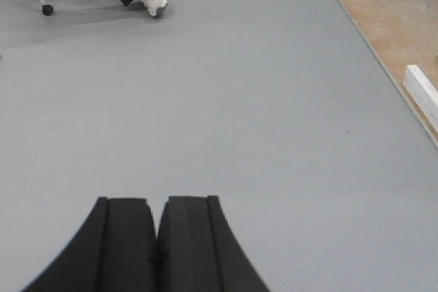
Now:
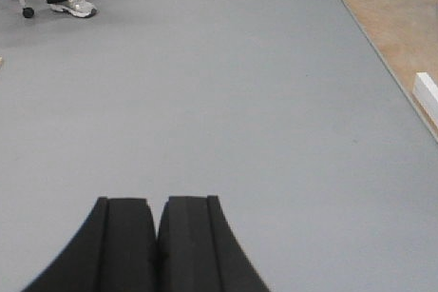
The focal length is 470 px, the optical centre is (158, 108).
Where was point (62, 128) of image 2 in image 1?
[60, 122]
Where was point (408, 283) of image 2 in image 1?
[397, 266]
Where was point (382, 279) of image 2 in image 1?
[372, 262]
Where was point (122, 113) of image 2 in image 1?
[119, 107]
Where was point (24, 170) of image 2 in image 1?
[23, 162]
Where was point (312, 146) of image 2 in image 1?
[305, 136]
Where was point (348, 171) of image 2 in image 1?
[340, 160]
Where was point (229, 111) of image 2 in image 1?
[224, 104]
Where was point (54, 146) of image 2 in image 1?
[52, 139]
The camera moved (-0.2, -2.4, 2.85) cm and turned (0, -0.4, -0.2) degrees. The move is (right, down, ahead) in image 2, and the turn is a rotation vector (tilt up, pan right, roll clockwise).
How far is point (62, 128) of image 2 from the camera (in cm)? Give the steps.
In image 1: (60, 122)
Lens distortion: small
With the camera's turn undone = (60, 122) rotated by (0, 0.4, 0.2) degrees = (63, 122)
Shift in y = 122 - 128 = -6 px, too small to triangulate
Depth ≈ 163.6 cm
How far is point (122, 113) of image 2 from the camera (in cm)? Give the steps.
In image 1: (119, 107)
Lens distortion: small
With the camera's turn undone = (119, 107) rotated by (0, 0.4, 0.2) degrees = (122, 107)
Shift in y = 107 - 113 = -6 px, too small to triangulate
Depth ≈ 166.6 cm
